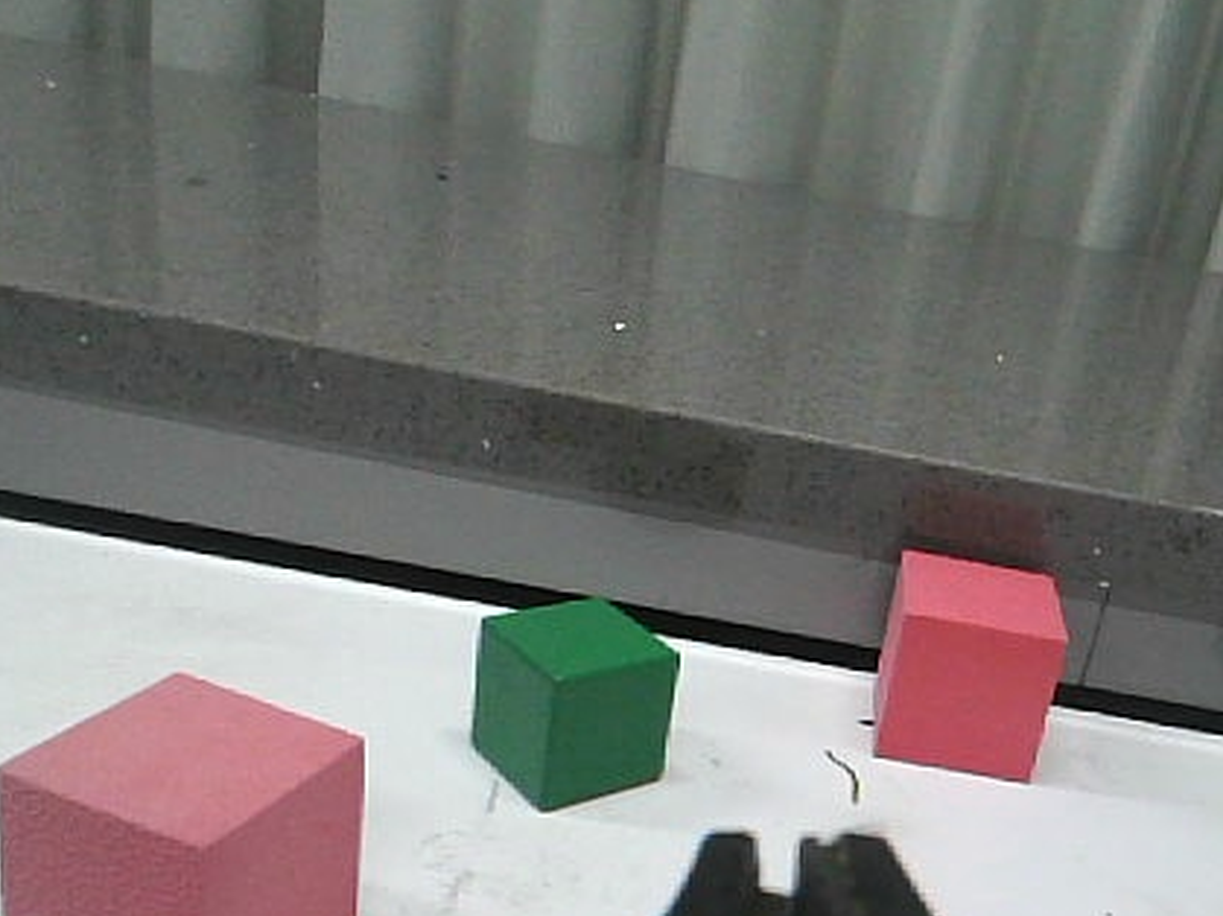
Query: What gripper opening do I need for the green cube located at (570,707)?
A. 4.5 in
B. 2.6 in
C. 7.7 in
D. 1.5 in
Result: B. 2.6 in
